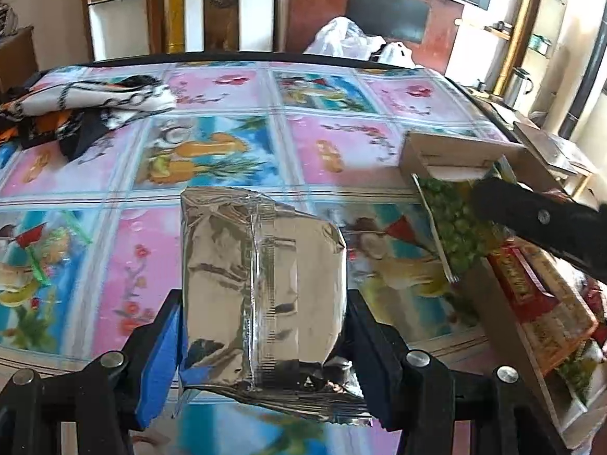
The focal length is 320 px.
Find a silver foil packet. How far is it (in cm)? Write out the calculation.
Pixel: (265, 275)
Endpoints: (184, 304), (345, 305)
Size in the image = √((345 − 184)² + (305 − 304)²) = 161 px
Physical size ≈ 5.4 cm
Depth = focal length × physical size / size in the image = 320 × 5.4 / 161 = 10.7 cm
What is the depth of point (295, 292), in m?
0.104
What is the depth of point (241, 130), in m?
0.329
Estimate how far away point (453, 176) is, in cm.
29.7
